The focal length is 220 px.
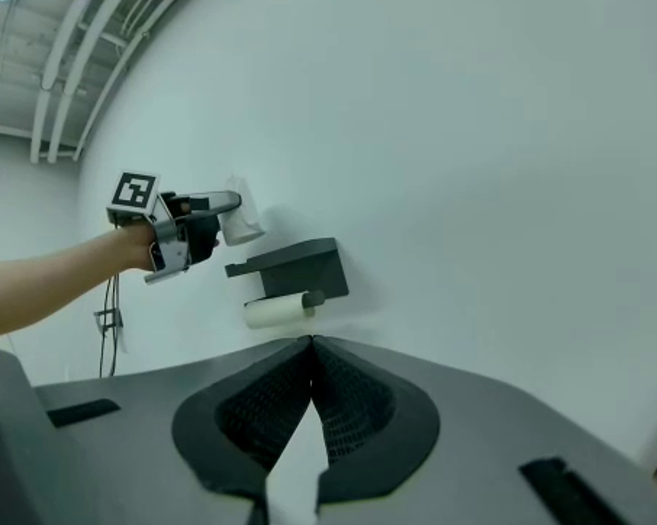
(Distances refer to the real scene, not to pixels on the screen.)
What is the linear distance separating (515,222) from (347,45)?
42.2 centimetres

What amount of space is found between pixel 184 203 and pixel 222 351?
377 millimetres

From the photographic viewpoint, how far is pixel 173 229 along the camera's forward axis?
0.26 meters

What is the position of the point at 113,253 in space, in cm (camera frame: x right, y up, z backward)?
(-29.4, 0.3, -22.5)

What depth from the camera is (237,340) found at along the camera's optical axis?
0.47 m

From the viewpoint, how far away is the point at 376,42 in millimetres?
277

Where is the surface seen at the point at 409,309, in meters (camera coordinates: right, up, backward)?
(0.121, -0.072, -0.319)

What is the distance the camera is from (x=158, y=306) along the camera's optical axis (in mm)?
609

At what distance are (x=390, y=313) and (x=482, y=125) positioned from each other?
312 millimetres

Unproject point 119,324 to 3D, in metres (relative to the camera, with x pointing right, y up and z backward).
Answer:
(-1.038, -0.349, -0.834)

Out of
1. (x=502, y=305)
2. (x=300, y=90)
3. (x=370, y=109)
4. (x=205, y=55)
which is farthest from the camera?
(x=205, y=55)

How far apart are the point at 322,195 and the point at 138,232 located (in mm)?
289

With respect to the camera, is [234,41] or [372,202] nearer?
[372,202]

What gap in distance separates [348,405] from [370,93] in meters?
0.40

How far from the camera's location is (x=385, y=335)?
0.34 m

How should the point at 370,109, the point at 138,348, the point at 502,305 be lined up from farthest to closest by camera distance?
the point at 138,348
the point at 370,109
the point at 502,305

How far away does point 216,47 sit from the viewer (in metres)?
0.43

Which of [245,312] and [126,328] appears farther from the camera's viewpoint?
[126,328]

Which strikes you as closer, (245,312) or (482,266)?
(482,266)

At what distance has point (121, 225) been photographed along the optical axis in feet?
0.81

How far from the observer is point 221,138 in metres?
0.43

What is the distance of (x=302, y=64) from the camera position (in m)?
0.34

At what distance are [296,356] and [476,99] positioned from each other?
0.39 meters
